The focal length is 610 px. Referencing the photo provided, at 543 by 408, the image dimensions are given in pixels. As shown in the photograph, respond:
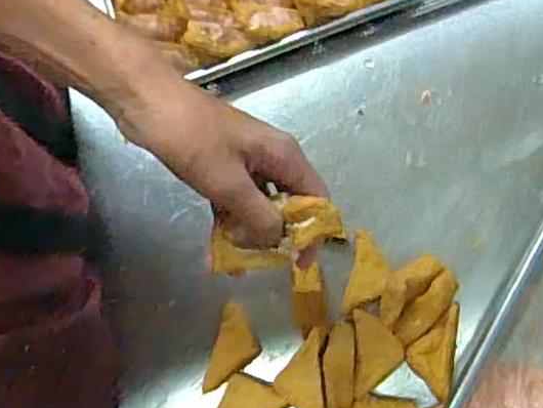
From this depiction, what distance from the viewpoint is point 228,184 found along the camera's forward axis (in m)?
0.380

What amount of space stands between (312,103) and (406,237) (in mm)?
169

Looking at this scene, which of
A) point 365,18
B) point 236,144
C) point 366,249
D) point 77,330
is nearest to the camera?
point 236,144

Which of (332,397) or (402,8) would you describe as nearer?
(332,397)

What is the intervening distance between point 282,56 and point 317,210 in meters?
0.294

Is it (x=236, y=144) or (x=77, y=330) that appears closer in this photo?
(x=236, y=144)

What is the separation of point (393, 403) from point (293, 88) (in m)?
0.321

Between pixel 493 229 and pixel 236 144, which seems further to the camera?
pixel 493 229

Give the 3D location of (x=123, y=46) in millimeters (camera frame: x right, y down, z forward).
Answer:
(-82, -90, 365)

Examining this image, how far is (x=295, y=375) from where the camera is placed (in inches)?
21.93

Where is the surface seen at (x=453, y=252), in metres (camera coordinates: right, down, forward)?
(0.177, 0.048, 0.583)

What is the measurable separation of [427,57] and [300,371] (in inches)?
13.55

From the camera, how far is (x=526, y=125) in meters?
0.605

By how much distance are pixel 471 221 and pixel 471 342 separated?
0.117 meters

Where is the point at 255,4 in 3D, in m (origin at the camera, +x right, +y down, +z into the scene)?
(-0.016, -0.207, 0.635)

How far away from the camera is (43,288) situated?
1.579 feet

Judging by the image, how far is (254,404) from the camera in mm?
566

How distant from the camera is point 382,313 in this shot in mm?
567

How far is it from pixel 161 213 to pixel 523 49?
1.376 feet

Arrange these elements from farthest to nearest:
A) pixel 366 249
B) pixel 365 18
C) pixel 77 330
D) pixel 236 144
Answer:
pixel 365 18 > pixel 366 249 > pixel 77 330 > pixel 236 144

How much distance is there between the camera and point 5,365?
45.3cm

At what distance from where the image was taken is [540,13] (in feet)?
2.082

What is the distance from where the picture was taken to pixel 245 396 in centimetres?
56.7
